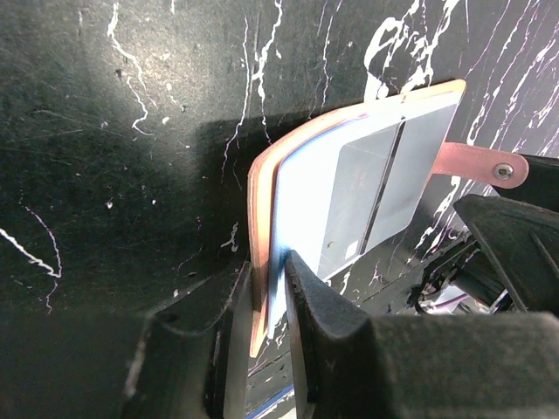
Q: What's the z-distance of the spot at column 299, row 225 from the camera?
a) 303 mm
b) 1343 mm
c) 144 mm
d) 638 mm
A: c
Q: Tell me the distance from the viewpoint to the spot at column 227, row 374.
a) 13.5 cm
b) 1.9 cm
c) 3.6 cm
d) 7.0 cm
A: d
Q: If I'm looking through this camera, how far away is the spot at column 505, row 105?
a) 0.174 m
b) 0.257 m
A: b
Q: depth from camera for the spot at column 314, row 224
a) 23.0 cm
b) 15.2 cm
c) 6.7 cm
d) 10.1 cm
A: b
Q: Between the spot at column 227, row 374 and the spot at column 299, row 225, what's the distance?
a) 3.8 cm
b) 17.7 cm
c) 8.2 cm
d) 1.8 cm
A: c
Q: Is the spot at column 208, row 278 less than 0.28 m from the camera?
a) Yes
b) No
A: a
